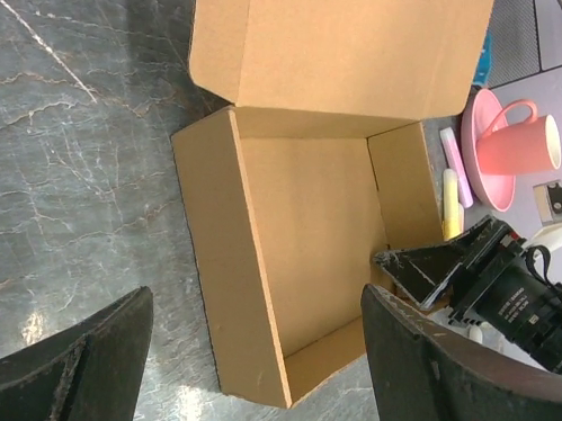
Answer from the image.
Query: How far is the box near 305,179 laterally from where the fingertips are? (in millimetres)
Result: Should be 42 mm to the right.
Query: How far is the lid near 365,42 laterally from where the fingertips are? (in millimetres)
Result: Should be 77 mm to the right.
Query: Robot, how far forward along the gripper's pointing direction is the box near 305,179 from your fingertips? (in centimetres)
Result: Approximately 21.0 cm.
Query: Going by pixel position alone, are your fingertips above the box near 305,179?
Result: No.
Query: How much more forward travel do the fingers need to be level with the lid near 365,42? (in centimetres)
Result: 23.0 cm forward.
